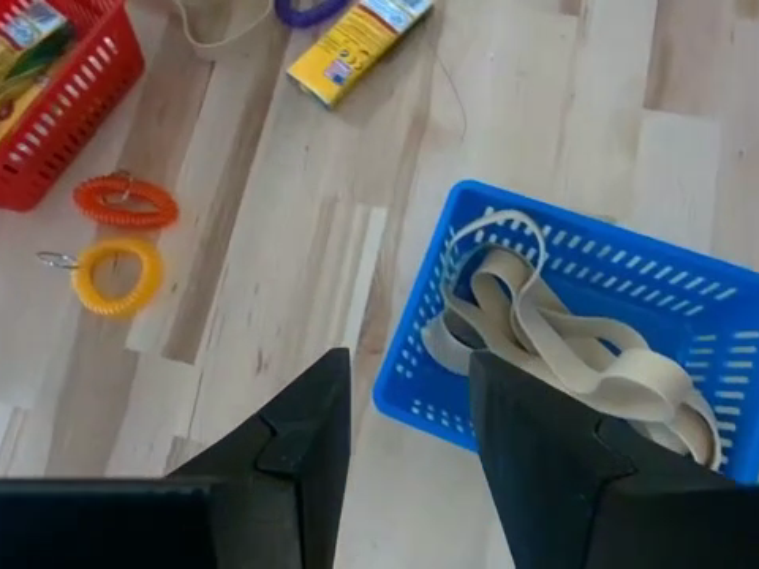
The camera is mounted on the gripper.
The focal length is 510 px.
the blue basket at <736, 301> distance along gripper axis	118 millimeters
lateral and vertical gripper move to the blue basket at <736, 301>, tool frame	Right by 160 millimeters, down by 29 millimeters
